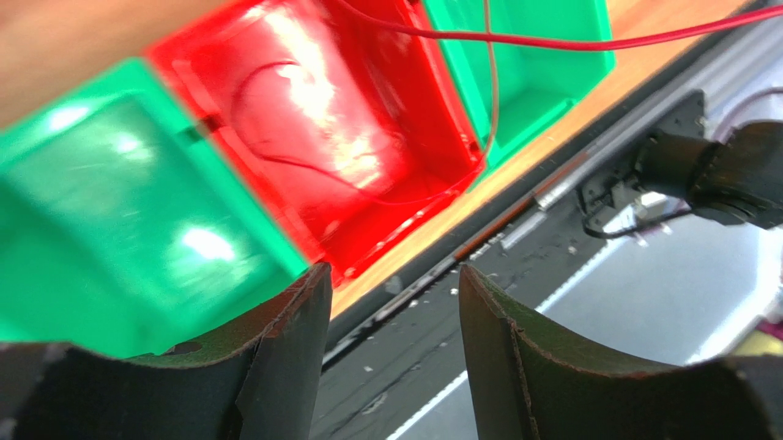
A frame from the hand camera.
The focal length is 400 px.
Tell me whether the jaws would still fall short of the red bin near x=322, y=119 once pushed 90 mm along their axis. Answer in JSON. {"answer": true}
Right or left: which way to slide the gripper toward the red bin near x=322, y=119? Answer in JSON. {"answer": "left"}
